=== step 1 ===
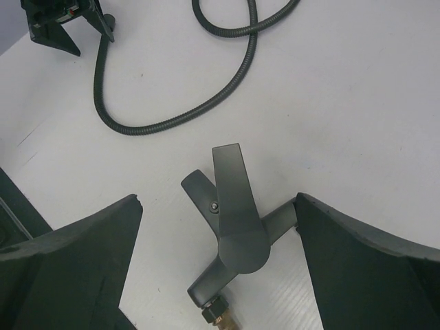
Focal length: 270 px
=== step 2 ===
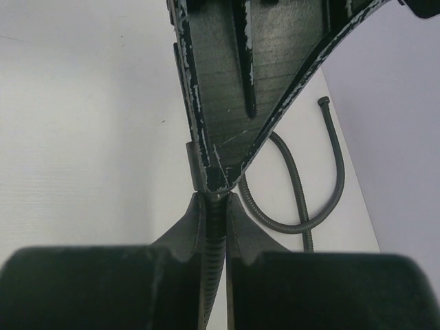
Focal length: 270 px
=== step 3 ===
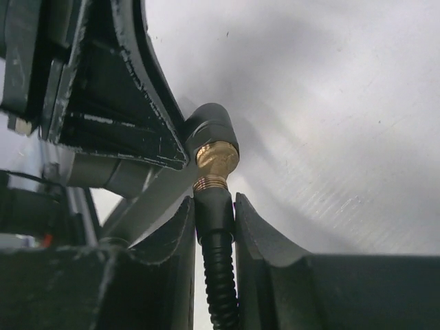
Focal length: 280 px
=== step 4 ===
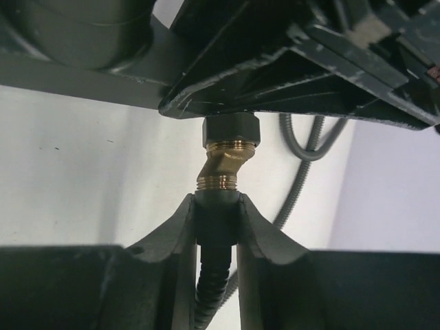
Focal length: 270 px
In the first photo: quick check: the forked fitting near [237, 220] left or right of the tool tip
Right.
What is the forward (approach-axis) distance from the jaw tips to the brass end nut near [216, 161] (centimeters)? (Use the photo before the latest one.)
2 centimeters.
